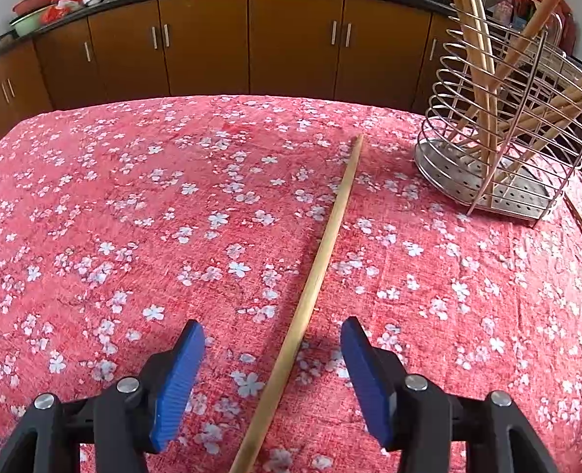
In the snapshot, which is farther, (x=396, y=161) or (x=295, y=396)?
(x=396, y=161)

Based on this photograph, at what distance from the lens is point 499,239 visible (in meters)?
0.178

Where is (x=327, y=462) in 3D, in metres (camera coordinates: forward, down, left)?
(0.091, 0.085, -0.015)

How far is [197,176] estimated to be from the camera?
19.6 cm

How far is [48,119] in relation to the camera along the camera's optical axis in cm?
26.4

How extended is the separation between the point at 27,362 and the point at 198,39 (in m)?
1.339

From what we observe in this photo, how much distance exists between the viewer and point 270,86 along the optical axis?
1.243 m

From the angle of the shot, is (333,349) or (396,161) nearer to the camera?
(333,349)

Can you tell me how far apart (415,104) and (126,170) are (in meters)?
1.413

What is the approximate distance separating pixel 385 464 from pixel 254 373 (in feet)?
0.222

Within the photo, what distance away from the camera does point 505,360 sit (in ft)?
0.392

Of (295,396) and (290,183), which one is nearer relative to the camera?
(295,396)

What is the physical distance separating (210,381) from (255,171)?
13.8 centimetres

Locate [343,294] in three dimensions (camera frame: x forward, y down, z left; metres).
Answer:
(0.143, 0.028, -0.025)

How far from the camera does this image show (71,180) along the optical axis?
19.1 centimetres

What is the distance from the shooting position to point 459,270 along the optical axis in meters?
0.158

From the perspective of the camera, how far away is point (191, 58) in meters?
1.116

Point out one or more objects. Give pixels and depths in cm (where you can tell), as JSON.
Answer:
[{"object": "wooden chopstick", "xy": [313, 273], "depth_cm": 14.7}, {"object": "wire metal utensil holder", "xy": [505, 141]}, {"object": "red floral tablecloth", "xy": [103, 223], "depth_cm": 16.3}]
